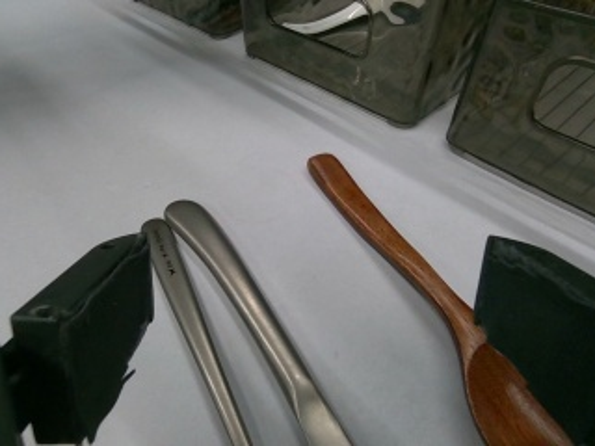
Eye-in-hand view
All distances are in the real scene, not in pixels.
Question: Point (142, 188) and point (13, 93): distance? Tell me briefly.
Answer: Point (142, 188) and point (13, 93) sit about 159 mm from each other.

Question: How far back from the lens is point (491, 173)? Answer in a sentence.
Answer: The estimated depth of point (491, 173) from the camera is 212 mm.

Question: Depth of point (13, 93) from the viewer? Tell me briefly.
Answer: From the lens, point (13, 93) is about 276 mm away.

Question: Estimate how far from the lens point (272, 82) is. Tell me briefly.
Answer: Point (272, 82) is at a depth of 276 mm.

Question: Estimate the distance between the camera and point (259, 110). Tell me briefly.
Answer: The camera is separated from point (259, 110) by 253 mm.

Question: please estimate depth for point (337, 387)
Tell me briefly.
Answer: The camera sees point (337, 387) at a depth of 138 mm.

